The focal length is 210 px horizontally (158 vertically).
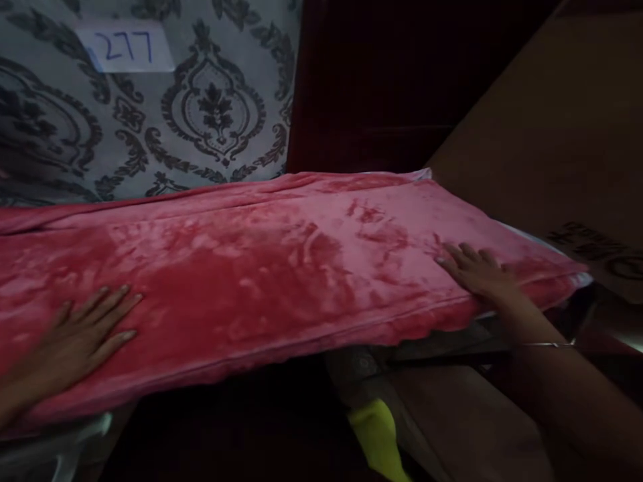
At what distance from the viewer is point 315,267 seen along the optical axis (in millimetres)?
398

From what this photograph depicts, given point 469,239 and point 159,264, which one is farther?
point 469,239

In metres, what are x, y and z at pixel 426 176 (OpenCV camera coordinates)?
(0.326, -0.273, 0.794)

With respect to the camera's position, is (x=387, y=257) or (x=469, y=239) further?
(x=469, y=239)

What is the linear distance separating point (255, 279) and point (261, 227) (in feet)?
0.501

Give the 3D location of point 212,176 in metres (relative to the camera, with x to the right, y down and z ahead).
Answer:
(-0.306, -0.243, 0.558)

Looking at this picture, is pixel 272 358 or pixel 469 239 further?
pixel 469 239

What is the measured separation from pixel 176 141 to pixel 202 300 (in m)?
0.477

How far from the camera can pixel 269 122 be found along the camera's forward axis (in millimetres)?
504

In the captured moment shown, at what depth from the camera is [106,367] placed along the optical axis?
21.1 centimetres

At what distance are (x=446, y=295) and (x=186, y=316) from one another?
0.419 meters

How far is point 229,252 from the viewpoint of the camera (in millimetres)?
369

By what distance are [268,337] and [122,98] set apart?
0.614 metres

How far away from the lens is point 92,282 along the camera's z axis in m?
0.278

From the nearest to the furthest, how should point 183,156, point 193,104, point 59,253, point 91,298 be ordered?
point 91,298
point 59,253
point 193,104
point 183,156

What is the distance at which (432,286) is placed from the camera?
424 millimetres

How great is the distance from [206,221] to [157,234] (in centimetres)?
10.1

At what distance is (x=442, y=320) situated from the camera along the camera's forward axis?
1.327ft

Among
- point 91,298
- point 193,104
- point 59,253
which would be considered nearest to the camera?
point 91,298

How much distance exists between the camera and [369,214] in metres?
0.547

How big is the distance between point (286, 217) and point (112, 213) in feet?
1.290

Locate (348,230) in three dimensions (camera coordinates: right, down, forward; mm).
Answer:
(54, -29, 485)

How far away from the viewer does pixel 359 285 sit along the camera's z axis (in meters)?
0.391
